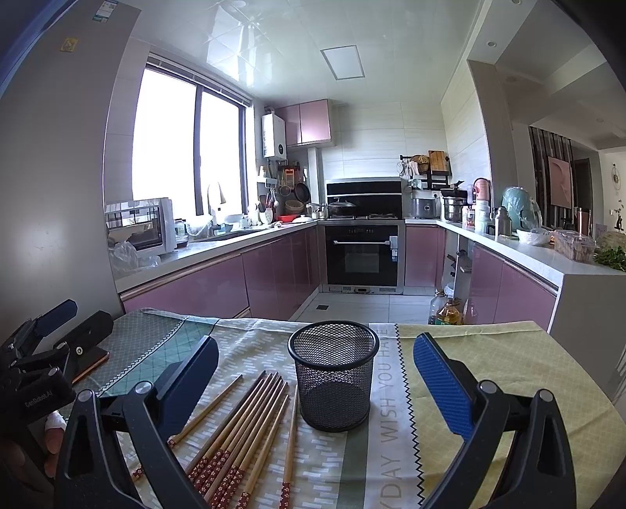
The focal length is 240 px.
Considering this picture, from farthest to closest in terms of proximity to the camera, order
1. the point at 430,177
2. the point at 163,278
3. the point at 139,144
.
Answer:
the point at 430,177 → the point at 139,144 → the point at 163,278

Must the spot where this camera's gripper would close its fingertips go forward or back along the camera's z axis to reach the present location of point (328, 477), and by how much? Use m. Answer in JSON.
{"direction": "forward", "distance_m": 0.030}

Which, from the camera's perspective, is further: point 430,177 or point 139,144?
point 430,177

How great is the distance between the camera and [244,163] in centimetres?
234.6

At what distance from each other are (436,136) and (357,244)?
1.737m

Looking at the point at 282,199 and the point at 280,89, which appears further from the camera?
the point at 282,199

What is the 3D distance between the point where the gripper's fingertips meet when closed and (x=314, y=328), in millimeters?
139

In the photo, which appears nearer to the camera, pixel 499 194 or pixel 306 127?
pixel 499 194

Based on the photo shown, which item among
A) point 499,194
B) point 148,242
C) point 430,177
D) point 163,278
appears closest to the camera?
point 163,278

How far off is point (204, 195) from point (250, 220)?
24.15 inches

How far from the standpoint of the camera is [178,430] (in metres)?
0.060

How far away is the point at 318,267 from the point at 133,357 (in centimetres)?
234.6

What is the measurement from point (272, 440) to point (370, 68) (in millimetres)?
2581

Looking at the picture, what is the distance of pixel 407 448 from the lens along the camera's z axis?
18.0 cm

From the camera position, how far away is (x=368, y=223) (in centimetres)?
234.9

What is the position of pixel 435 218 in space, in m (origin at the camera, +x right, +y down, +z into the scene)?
(1.286, -0.558, 2.284)

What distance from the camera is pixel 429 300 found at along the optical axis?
7.398 ft

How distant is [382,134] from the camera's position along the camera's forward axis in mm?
2530

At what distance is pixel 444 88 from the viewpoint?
177.0cm

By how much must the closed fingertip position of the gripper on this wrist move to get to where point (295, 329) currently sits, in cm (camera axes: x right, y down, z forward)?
(-3.6, 6.7, 29.4)

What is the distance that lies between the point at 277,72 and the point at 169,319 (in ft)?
7.620

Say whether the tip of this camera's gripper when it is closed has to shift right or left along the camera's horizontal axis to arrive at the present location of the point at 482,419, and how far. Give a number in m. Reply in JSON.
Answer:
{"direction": "right", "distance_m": 0.046}

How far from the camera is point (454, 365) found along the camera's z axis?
74 millimetres

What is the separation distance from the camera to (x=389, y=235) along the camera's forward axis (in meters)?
2.322

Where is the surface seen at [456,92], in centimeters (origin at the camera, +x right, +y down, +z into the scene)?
(138.3, -175.1, 154.7)

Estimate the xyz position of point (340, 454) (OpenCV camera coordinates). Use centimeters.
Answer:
(2.6, 18.0, 18.5)

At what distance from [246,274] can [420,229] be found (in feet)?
5.729
